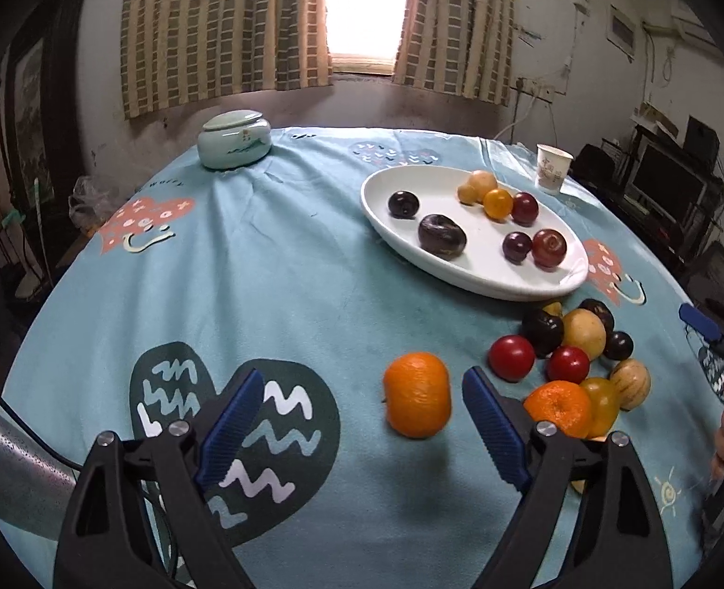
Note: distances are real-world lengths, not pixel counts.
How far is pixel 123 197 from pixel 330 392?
58.31 inches

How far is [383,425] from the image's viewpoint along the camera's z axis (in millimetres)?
150

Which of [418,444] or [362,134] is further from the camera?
[362,134]

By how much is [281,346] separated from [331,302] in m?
0.052

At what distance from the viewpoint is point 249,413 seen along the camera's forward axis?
0.096 m

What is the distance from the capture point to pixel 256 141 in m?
0.407

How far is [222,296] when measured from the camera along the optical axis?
20.9 cm

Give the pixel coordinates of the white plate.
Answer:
(457, 267)

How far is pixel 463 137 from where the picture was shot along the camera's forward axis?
1.918 feet

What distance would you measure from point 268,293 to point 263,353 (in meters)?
0.055

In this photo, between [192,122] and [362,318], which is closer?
[362,318]

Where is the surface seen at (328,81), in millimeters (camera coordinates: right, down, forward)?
(-121, -764, 826)

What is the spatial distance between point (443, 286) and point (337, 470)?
0.537ft

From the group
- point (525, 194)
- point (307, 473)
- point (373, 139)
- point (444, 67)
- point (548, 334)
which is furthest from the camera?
point (444, 67)

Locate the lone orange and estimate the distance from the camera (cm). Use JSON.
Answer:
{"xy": [416, 395], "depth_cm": 12.8}

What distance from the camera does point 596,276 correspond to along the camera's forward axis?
0.863ft

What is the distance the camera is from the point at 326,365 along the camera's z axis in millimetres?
176

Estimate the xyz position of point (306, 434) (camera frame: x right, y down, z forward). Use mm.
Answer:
(-30, 76, 141)

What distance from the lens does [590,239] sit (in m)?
0.321
